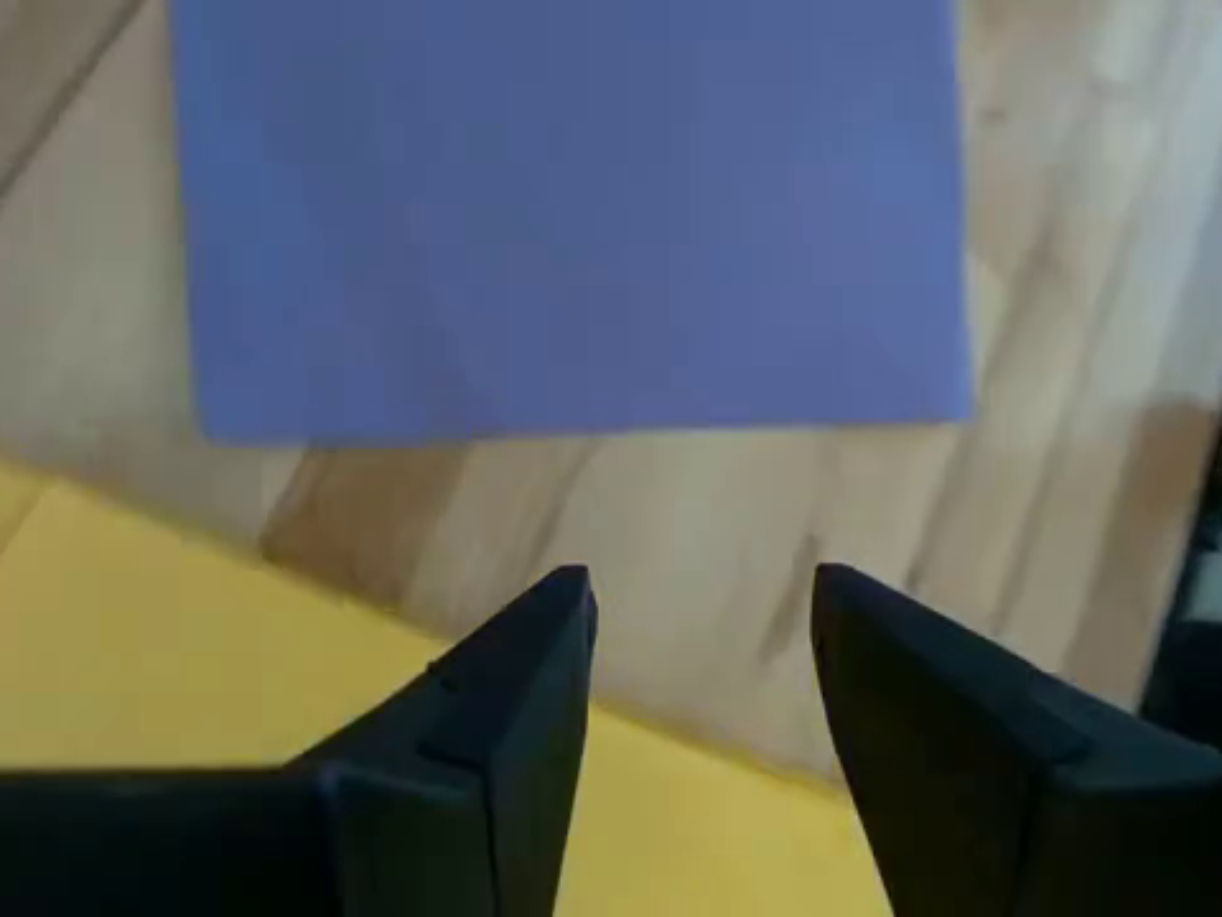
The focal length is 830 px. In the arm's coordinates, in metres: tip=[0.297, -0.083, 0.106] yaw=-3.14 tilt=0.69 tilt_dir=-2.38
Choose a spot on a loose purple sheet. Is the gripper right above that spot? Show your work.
Loose purple sheet: at (576, 207)
Where the gripper would land: (464, 586)
Gap right in the image ≈ 0.024 m
Gap up in the image ≈ 0.094 m
Image right, in the arm's axes = (cos(yaw), sin(yaw)) = (cos(-3.14), sin(-3.14)) = (-1.000, -0.002)
Image up, in the arm's axes = (-sin(yaw), cos(yaw)) = (0.002, -1.000)
Move = gap right × image right + gap up × image up = 0.024 × (-1.000, -0.002) + 0.094 × (0.002, -1.000) = (-0.024, -0.094) m
Goal = tip + move = (0.297, -0.083) + (-0.024, -0.094) = (0.273, -0.177) m
Distance to move = √((-0.024)² + (-0.094)²) = 0.097 m
Lined up (within 0.02 m)? 0.097 ≥ 0.02, so no
